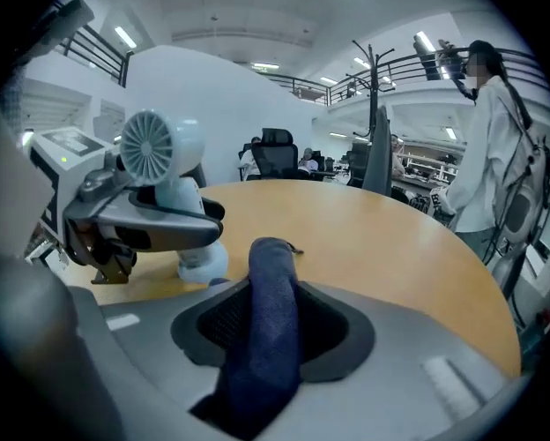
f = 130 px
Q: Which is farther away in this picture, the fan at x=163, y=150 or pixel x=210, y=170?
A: Out of the fan at x=163, y=150 and pixel x=210, y=170, the one further from the camera is pixel x=210, y=170.
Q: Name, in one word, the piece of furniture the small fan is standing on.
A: Table
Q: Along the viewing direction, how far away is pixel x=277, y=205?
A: Looking through the camera, pixel x=277, y=205 is about 1.2 feet away.
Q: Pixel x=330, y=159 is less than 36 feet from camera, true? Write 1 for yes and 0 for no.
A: 1
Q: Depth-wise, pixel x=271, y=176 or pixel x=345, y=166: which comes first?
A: Looking at pixel x=271, y=176 and pixel x=345, y=166, the camera sits closer to pixel x=271, y=176.
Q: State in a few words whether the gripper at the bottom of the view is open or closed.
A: Closed around an object
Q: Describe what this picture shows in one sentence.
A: A gripper holds a long dark blue fabric-like object by a round wooden table with a small pale blue fan on it, while another gripper is at the left and people are in the office-like space behind.
